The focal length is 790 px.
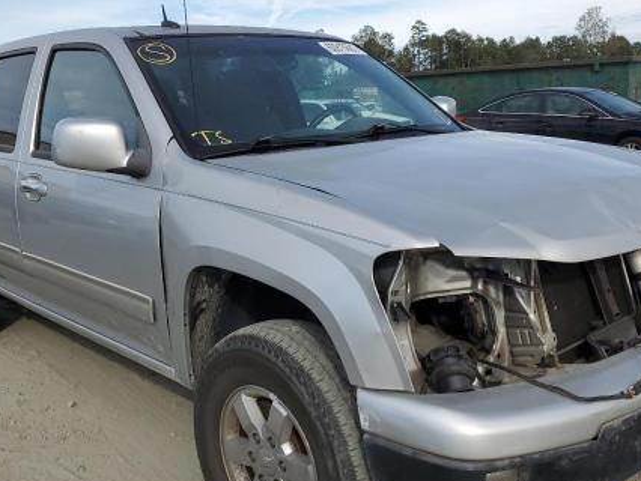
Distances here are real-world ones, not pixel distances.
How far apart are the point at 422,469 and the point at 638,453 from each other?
0.67 m

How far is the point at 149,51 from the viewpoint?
3.29 meters

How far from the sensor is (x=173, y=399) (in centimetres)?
403

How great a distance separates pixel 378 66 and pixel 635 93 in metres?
15.0

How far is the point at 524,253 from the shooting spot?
2.09 meters

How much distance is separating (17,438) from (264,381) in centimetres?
183

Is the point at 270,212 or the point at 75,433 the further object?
the point at 75,433

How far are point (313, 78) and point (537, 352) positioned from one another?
1853mm

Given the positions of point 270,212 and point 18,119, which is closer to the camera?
point 270,212

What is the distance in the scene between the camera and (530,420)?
2.00 meters

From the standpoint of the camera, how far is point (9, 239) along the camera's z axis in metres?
3.94

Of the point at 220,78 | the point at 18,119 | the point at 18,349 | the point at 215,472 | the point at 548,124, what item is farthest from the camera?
the point at 548,124

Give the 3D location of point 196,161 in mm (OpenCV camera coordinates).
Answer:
(-448, -284, 2828)

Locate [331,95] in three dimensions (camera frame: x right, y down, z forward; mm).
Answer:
(51, -664, 3619)

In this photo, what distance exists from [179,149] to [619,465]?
1.81 meters

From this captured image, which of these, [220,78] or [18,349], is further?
[18,349]

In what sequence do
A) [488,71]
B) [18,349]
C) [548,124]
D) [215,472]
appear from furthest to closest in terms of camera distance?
[488,71], [548,124], [18,349], [215,472]

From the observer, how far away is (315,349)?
231 cm

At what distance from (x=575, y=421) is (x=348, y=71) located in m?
2.27

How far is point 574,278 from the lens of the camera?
2.59m

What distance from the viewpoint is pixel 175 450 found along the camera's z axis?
137 inches

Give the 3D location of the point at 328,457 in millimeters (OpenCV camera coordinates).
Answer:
(23, 612, 2196)

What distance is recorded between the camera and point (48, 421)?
3804 mm
